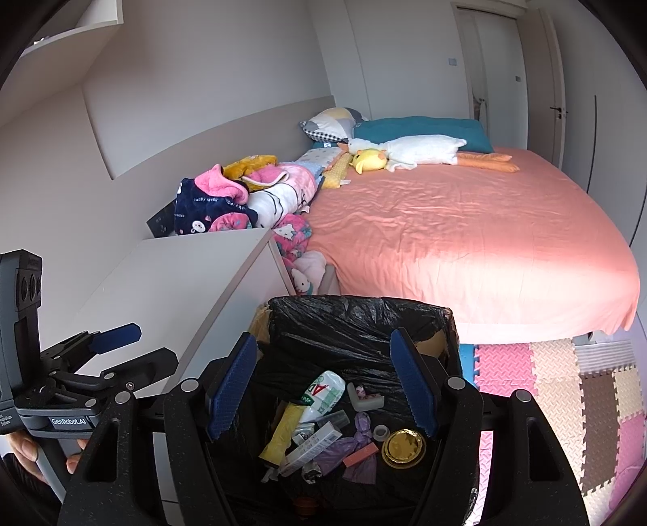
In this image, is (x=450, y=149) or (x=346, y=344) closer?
(x=346, y=344)

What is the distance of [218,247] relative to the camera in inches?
17.47

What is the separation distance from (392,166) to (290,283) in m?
1.105

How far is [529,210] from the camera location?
77.5 centimetres

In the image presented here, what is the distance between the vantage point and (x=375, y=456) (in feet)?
1.143

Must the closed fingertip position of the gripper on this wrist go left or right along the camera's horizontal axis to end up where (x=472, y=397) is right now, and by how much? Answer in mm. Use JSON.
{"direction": "right", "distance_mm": 52}

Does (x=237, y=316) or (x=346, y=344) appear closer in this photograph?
(x=237, y=316)

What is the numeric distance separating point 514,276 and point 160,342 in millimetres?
932

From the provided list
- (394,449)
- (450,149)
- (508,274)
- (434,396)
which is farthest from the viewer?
(450,149)

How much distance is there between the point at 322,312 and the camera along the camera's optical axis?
0.413 metres

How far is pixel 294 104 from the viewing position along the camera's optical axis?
4.873 feet

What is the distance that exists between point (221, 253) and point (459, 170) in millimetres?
1333

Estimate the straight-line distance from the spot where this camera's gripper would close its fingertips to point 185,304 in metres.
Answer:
0.293

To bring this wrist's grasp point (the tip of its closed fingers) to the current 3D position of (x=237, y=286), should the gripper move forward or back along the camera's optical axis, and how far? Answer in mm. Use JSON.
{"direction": "forward", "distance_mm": 239}

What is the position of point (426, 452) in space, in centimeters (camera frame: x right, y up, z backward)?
(18.0, -31.5, -32.2)

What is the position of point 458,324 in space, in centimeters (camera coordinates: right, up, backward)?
(50.2, -19.3, -81.7)

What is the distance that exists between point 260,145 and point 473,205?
1095mm

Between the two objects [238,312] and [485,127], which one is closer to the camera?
[238,312]

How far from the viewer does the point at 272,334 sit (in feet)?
1.481

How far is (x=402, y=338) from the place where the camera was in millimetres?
109

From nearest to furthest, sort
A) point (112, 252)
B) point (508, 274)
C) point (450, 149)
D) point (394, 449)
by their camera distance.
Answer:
point (394, 449) < point (112, 252) < point (508, 274) < point (450, 149)

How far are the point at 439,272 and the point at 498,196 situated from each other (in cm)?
58.8

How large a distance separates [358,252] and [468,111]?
2.610 metres

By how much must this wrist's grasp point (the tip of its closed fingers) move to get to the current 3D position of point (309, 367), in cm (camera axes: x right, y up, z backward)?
(-3.3, -16.1, -36.2)

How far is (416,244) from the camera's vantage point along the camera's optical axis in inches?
30.95

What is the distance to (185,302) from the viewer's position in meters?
0.338

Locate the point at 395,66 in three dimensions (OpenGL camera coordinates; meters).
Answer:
(0.762, 2.207, -1.890)
